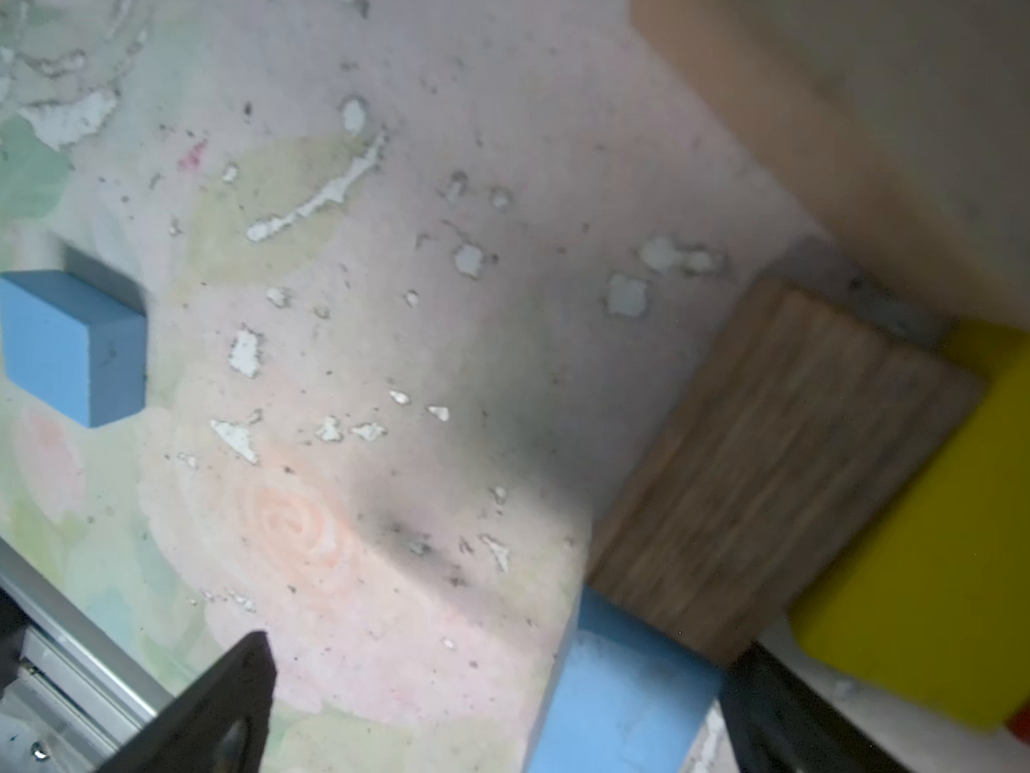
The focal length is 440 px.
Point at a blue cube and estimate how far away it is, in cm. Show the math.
Pixel: (74, 337)
Edges: (2, 348), (145, 348)
Apparent span = 145 - 2 = 143 px
Actual span ≈ 3.5 cm
Depth = focal length * actual span / apparent span = 440 * 3.5 / 143 = 10.8 cm
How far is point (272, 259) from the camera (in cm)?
10.1
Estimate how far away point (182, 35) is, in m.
0.092
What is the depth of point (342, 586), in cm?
12.6
